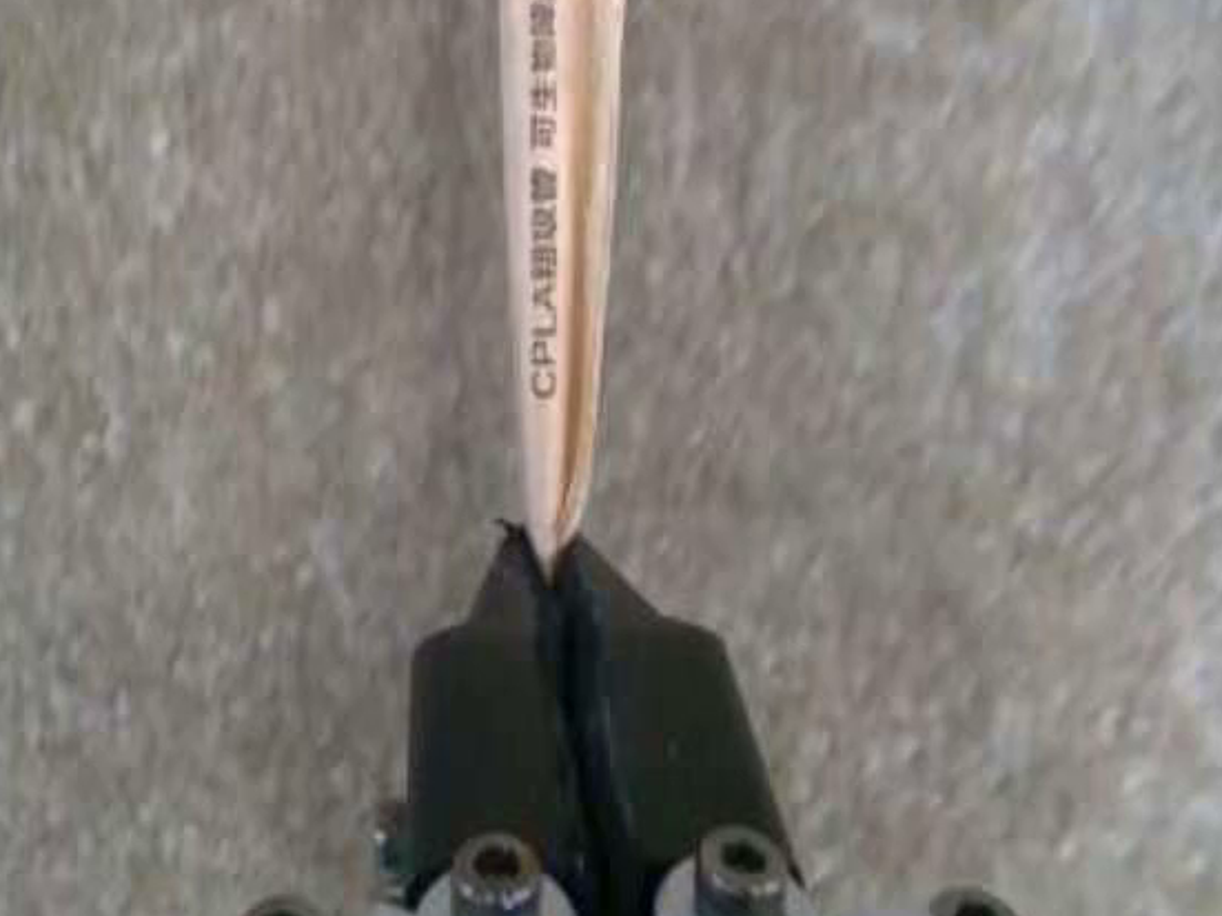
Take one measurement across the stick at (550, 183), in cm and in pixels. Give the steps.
Physical size: about 1.4 cm
Endpoints: (505, 184), (614, 182)
Size in pixels = sqrt((614 - 505)^2 + (184 - 182)^2) = 109 px
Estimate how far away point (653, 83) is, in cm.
14.3
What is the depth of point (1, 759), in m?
0.137
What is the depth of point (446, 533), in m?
0.141
